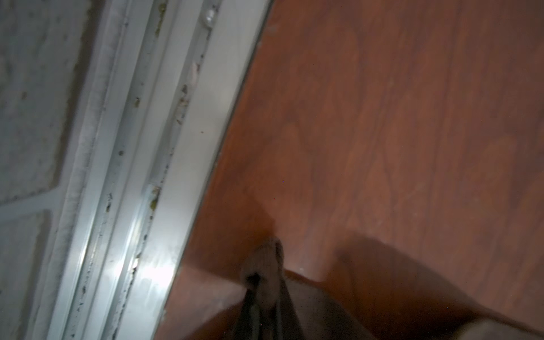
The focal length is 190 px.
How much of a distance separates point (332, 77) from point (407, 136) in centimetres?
4.6

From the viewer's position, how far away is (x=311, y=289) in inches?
3.88

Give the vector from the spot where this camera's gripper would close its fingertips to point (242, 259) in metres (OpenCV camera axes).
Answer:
(-0.013, -0.010, 0.001)

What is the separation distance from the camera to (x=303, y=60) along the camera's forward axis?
8.4cm

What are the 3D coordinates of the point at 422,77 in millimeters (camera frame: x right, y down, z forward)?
(72, -42, 89)

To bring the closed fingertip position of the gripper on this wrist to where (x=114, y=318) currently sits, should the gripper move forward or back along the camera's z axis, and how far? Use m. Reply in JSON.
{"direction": "forward", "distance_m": 0.019}

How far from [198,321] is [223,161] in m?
0.080

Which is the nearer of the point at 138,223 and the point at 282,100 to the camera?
the point at 282,100

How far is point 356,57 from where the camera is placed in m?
0.086

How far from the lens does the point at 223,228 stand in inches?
3.67

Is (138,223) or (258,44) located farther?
(138,223)

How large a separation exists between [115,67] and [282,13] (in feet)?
0.296

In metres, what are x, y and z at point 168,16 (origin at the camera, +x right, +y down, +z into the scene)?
(-0.051, -0.075, 0.096)

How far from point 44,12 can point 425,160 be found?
0.607ft

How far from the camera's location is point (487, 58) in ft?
0.293

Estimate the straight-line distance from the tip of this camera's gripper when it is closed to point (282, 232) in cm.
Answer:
2.4

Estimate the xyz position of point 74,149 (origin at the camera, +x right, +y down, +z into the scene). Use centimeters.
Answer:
(-11.0, -1.3, 10.8)

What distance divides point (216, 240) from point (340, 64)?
0.316 ft

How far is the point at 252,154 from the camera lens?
0.292ft

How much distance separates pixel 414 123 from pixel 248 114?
0.080 meters

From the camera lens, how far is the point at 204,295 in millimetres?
98

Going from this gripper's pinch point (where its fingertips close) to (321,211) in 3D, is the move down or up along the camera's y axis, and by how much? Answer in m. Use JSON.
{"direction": "up", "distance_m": 0.033}

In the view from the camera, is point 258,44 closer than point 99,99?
Yes

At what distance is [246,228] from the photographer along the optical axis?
0.094 m

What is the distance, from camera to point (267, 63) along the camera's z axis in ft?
0.275
